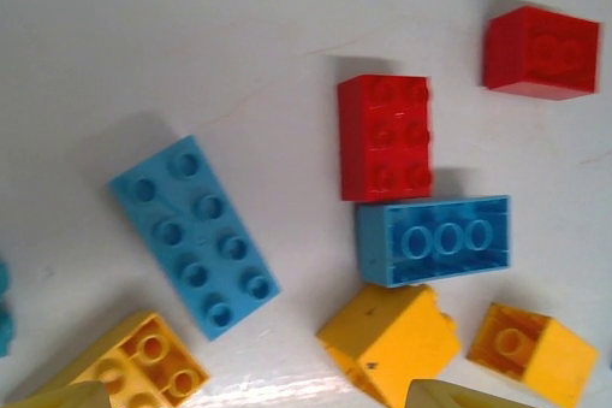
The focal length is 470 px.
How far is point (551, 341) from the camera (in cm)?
20.3
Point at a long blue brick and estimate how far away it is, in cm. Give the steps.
Position in the image: (195, 236)
Edges: (148, 159), (249, 314)
Size in the image = sqrt((249 - 148)^2 + (314 - 159)^2) = 185 px
Actual size: about 6.2 cm
Distance = focal length * actual size / size in the image = 470 * 6.2 / 185 = 15.8 cm
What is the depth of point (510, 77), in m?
0.203
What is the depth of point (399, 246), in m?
0.185
